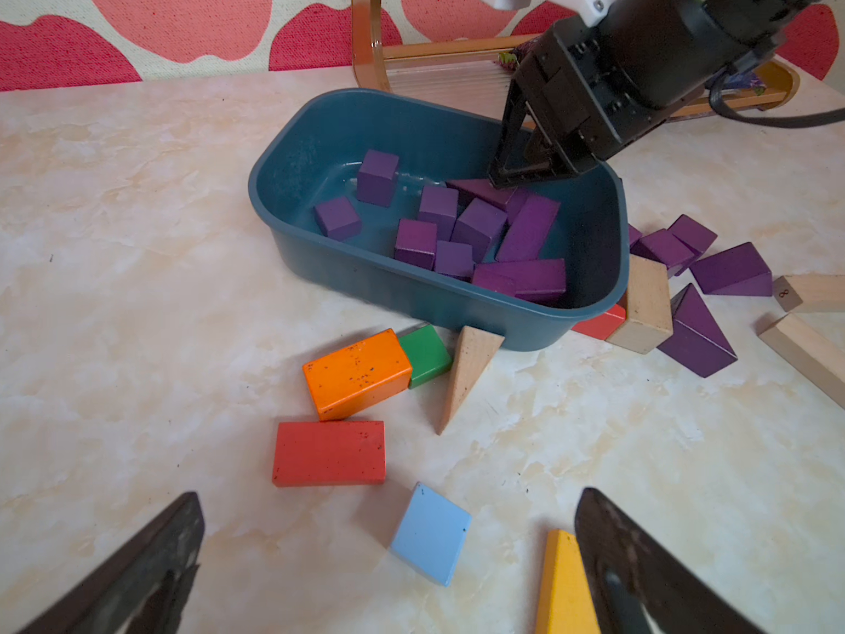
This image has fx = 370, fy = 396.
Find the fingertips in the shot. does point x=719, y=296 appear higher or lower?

higher

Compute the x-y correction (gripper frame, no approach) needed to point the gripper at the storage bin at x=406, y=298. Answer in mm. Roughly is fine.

right 14 and down 20

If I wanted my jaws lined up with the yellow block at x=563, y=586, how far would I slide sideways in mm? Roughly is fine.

right 84

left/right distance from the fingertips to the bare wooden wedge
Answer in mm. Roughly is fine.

right 48

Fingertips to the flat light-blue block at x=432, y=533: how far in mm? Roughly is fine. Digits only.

94

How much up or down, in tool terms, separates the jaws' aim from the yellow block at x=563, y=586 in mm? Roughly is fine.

down 104

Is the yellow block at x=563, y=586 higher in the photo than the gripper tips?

no

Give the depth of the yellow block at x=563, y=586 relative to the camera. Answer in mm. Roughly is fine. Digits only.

173

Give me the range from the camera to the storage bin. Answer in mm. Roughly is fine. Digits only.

238

